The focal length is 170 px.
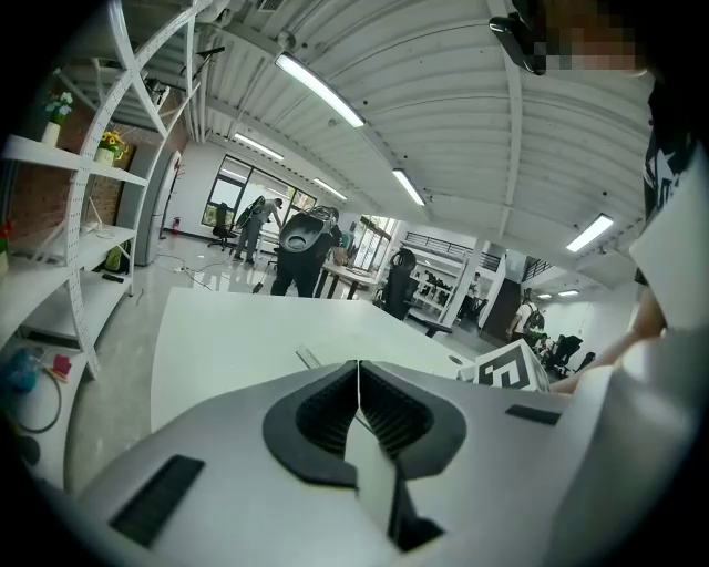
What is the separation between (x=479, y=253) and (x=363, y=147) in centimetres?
342.7

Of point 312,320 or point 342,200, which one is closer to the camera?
point 312,320

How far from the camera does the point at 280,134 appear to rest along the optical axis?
264.7 cm

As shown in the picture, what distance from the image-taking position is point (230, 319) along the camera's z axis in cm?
30.4

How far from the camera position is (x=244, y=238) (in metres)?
3.055

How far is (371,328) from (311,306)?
221 mm

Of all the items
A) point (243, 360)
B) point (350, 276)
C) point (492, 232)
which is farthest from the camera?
point (492, 232)

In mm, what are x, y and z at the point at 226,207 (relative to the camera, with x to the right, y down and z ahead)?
(-3217, -1832, 3374)

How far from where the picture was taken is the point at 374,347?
16.26 inches

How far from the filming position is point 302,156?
3175 mm

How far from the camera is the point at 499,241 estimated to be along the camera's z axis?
3187 mm

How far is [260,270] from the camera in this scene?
3256mm

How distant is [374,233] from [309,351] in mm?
4295

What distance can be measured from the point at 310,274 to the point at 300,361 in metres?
1.344

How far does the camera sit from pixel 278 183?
172.67 inches

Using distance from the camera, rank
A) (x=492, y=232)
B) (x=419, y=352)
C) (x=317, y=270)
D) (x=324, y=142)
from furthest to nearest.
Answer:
(x=492, y=232)
(x=324, y=142)
(x=317, y=270)
(x=419, y=352)

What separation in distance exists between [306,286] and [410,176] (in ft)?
9.549

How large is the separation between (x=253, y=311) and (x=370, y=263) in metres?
4.179

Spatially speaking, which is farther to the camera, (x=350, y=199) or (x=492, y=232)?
(x=350, y=199)

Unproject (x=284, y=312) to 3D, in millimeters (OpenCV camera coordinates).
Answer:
(-198, 89, 439)

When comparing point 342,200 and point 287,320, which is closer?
point 287,320

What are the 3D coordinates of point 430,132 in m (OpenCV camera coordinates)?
(0.981, -1.948, 1.648)

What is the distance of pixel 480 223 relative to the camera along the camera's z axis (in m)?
3.289
